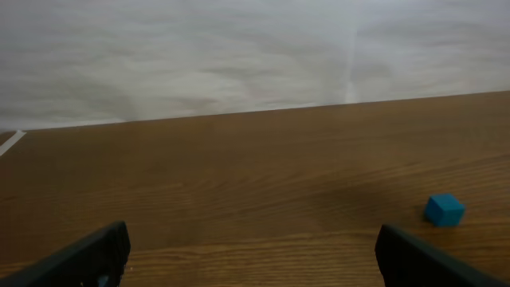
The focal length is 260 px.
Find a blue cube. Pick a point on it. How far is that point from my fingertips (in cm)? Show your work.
Where the fingertips would meet: at (249, 239), depth ≈ 9.6 cm
Blue cube: at (444, 210), depth ≈ 29.4 cm
Forward = object depth − fingertip depth = 29.4 − 9.6 = 19.8 cm
Right of the fingertips ≈ 22.4 cm
Down from the fingertips ≈ 4.0 cm
Distance = √(forward² + right² + down²) = √(19.8² + 22.4² + 4.0²) = 30.2 cm
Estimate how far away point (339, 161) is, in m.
0.434
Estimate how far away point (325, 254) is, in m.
0.282
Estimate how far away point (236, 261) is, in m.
0.279
